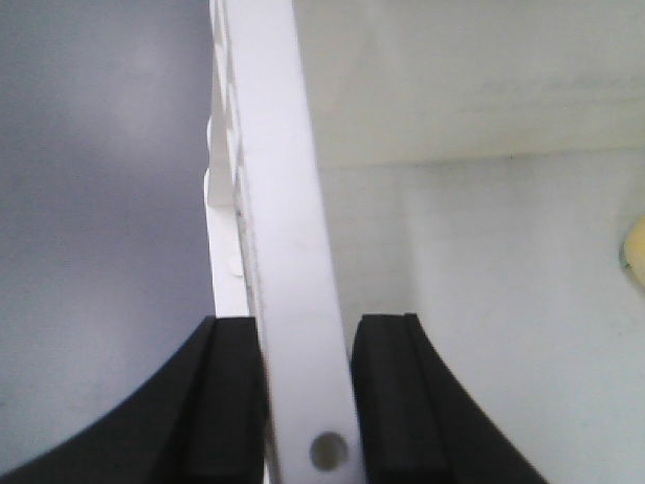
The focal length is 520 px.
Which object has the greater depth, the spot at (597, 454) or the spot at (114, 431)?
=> The spot at (597, 454).
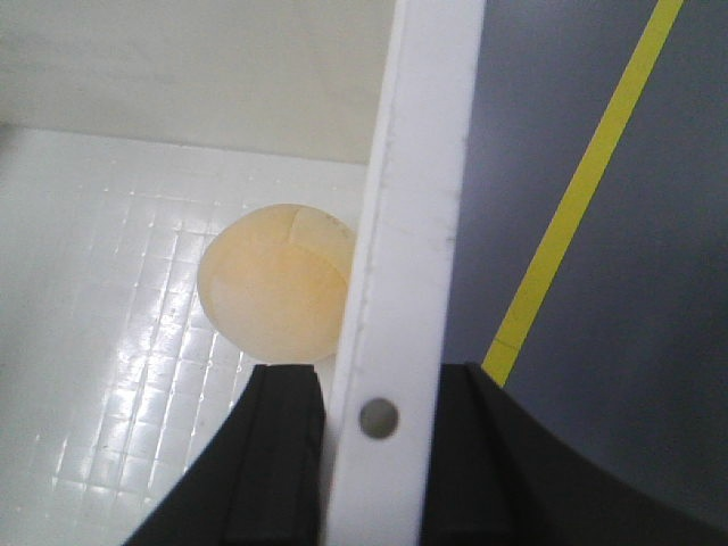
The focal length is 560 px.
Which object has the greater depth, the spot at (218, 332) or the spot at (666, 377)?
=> The spot at (666, 377).
